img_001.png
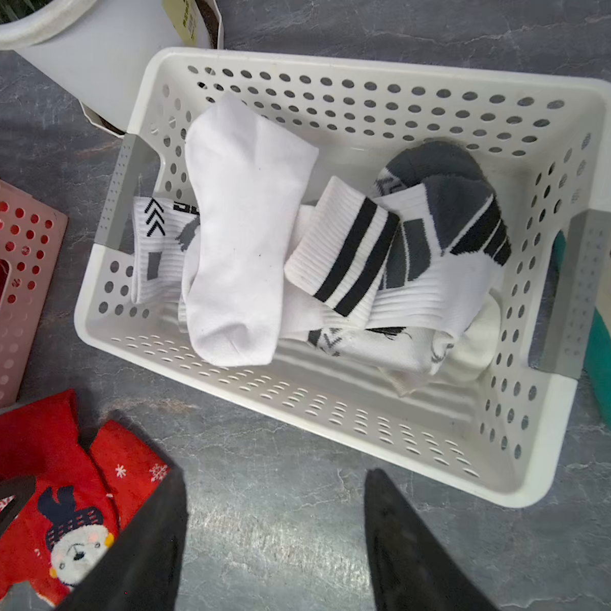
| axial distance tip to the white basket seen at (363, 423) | 9.8cm |
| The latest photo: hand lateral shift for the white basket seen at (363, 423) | 5.6cm right |
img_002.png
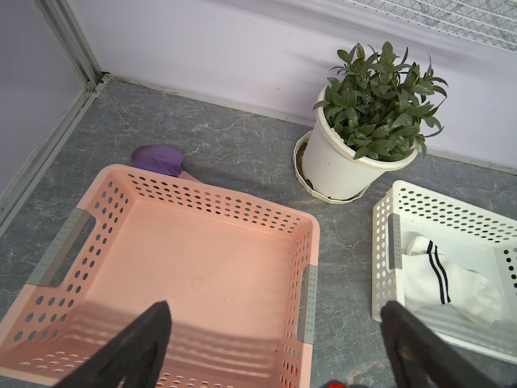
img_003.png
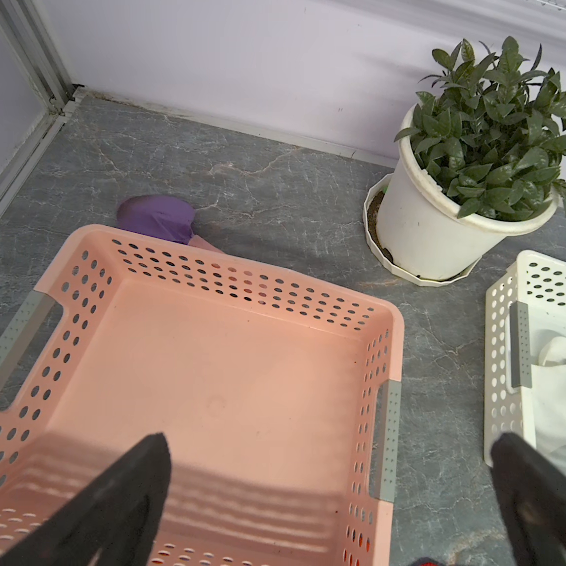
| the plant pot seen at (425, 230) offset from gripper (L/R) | 10.5cm right |
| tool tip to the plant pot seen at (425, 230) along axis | 26.0cm |
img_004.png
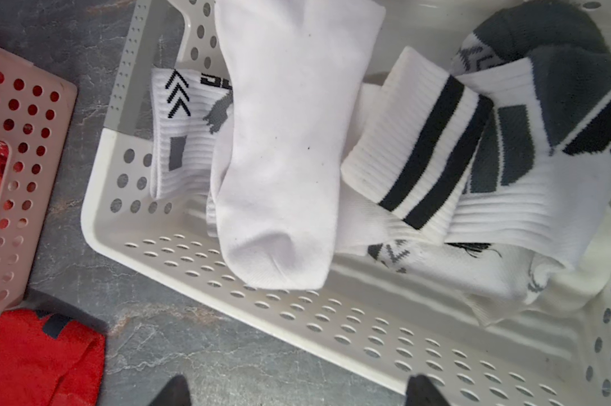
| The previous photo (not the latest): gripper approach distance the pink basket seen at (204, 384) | 17.7cm |
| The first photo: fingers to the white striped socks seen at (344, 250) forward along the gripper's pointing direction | 14.0cm |
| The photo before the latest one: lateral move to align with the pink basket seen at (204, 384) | 11.5cm left |
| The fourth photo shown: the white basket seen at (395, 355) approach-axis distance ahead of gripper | 6.9cm |
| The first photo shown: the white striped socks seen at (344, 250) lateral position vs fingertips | 4.4cm right |
